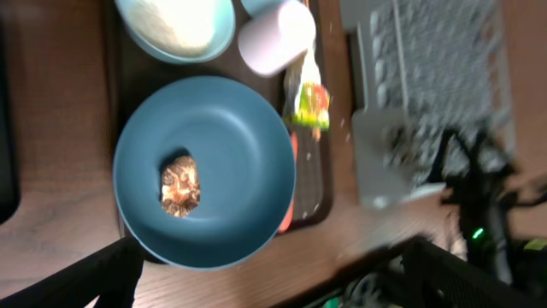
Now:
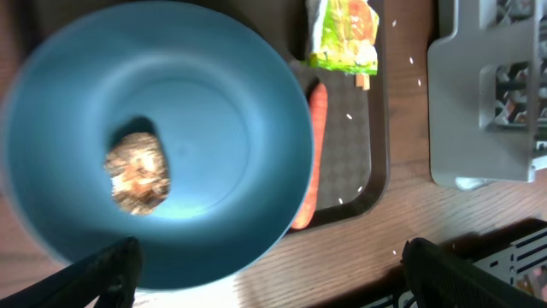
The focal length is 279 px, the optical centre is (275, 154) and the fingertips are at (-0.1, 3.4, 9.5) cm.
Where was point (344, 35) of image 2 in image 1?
[311, 104]
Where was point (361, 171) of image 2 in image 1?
[317, 194]
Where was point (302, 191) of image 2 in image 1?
[288, 202]
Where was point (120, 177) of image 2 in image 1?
[169, 187]
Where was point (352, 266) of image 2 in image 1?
[314, 266]
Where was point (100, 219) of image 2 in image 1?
[153, 218]
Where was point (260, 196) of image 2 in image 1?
[258, 207]
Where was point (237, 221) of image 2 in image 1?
[242, 225]
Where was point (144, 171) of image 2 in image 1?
[189, 182]
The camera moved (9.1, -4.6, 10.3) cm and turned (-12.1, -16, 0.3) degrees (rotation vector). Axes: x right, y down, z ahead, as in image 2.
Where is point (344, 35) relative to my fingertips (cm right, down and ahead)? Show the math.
Match in image 1: (311, 104)
Lens distortion: small
With the camera's turn undone = (311, 104) rotated by (12.1, 16, -0.3) degrees = (401, 32)
Parallax in x = 401 - 344 = 57 px
Pixels from centre = 401 - 275 = 126 px
Depth = (focal length * move right - pixels from centre * move ahead) / parallax = (279 * 9.1 - 126 * 10.3) / 57 = (2538.9 - 1297.8) / 57 = 1241.1 / 57 = 21.8 cm
Right of the camera = (x - centre x) * depth / focal length = (344 - 275) * 21.8 / 279 = 5.4 cm
Down from the camera = (y - centre y) * depth / focal length = (35 - 154) * 21.8 / 279 = -9.3 cm
From the fingertips = (right, down, depth) - fingertips = (5.4, -9.3, 21.8) - (-0.1, 3.4, 9.5) = (5.5, -12.7, 12.3) cm
Is that point where the fingertips would close? no
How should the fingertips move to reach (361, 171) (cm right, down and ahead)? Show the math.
Match in image 1: (317, 194)
Lens distortion: small
With the camera's turn undone = (317, 194) rotated by (12.1, 16, -0.3) degrees = (402, 135)
Parallax in x = 402 - 361 = 41 px
Pixels from centre = 402 - 275 = 127 px
Depth = (focal length * move right - pixels from centre * move ahead) / parallax = (279 * 9.1 - 127 * 10.3) / 41 = (2538.9 - 1308.1) / 41 = 1230.8 / 41 = 30.0 cm
Right of the camera = (x - centre x) * depth / focal length = (361 - 275) * 30.0 / 279 = 9.2 cm
Down from the camera = (y - centre y) * depth / focal length = (171 - 154) * 30.0 / 279 = 1.8 cm
From the fingertips = (right, down, depth) - fingertips = (9.2, 1.8, 30.0) - (-0.1, 3.4, 9.5) = (9.3, -1.6, 20.5) cm
Is that point where the fingertips would close? no
